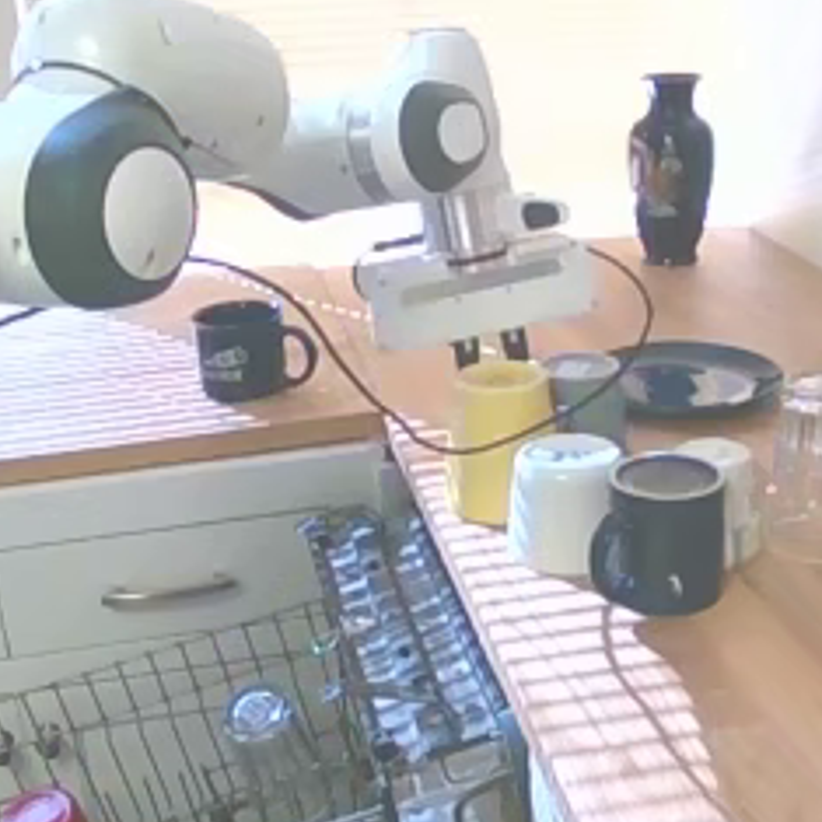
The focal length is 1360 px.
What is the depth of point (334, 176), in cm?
106.3
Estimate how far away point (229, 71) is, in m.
0.818
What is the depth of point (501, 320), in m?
1.177
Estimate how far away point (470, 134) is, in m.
1.067
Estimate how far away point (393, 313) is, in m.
1.168
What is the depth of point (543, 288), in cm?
117.3
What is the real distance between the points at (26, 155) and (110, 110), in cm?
5.0
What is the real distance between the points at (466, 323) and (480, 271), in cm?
4.6
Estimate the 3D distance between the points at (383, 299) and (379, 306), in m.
0.007
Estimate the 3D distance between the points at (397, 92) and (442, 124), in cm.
4.2
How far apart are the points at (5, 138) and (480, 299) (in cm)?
53.7
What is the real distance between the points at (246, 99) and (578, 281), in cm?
42.0
